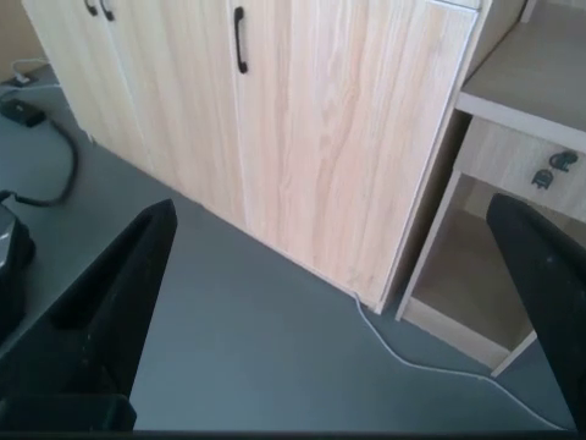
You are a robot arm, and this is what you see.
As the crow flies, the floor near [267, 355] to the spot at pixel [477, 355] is 0.545 metres.
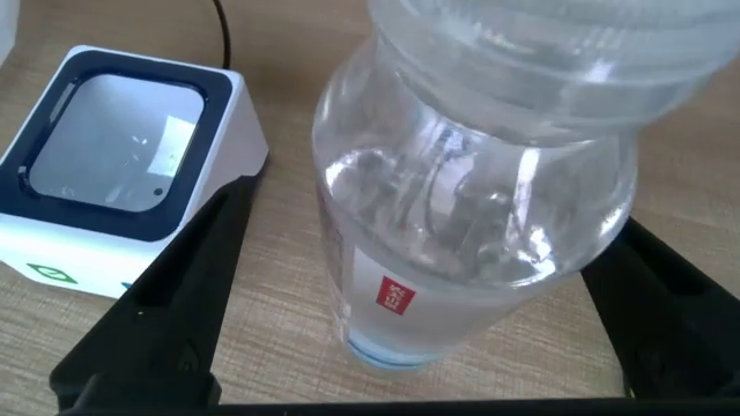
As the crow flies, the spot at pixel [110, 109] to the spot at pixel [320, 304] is 0.131 metres.
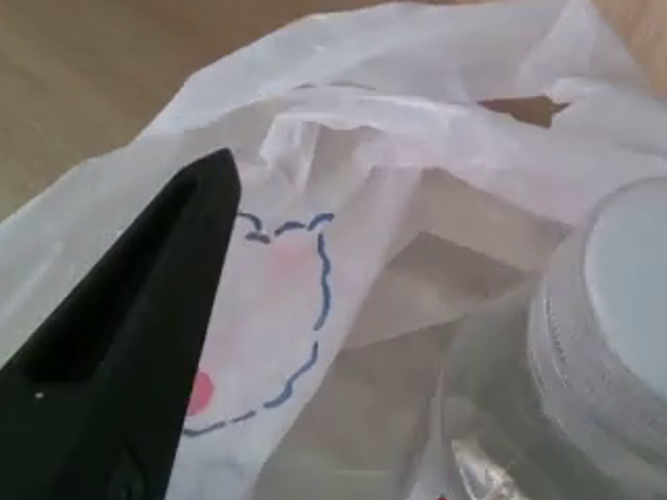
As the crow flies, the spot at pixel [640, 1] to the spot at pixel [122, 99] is 0.271 metres.
